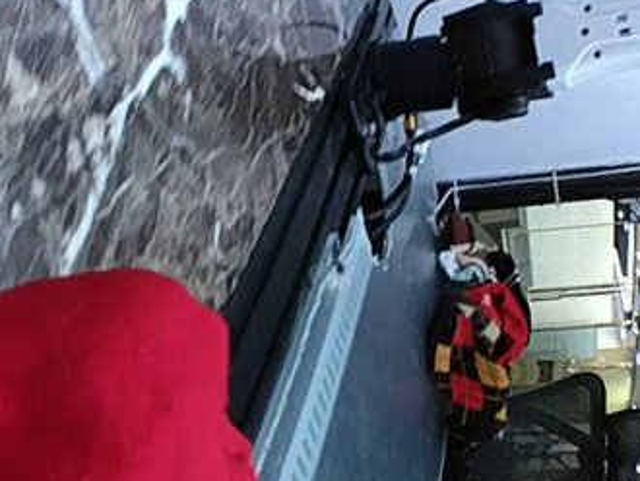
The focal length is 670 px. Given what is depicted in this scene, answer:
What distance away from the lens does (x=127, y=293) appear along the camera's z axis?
9.1cm

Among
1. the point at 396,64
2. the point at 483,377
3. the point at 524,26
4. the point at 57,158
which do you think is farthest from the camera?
the point at 483,377

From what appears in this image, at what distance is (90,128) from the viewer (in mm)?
195

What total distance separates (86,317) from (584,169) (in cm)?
79.1

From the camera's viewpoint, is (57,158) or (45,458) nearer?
(45,458)

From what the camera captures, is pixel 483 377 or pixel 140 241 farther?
pixel 483 377

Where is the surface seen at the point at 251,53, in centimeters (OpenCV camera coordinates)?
(-3.3, -9.4, 32.5)

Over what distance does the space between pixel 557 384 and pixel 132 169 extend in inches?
67.18

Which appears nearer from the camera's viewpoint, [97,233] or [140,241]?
[97,233]

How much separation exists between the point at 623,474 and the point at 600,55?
1.495 meters

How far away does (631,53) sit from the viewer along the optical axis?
43.3 centimetres

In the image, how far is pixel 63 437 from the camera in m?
0.072

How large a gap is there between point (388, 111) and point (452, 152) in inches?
11.62

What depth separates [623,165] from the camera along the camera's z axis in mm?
767

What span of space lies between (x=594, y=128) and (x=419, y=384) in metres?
0.376

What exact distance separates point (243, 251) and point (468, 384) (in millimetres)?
479

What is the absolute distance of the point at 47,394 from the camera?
7.5 cm

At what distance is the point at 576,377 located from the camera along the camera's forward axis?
5.575ft

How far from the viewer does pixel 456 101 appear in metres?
0.508

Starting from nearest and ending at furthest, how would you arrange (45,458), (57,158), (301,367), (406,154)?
(45,458), (57,158), (301,367), (406,154)

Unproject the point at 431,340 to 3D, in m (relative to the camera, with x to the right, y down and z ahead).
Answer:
(0.118, 0.103, 0.689)

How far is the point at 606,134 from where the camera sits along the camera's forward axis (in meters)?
0.754

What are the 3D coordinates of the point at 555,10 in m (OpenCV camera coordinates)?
(0.178, -0.166, 0.454)
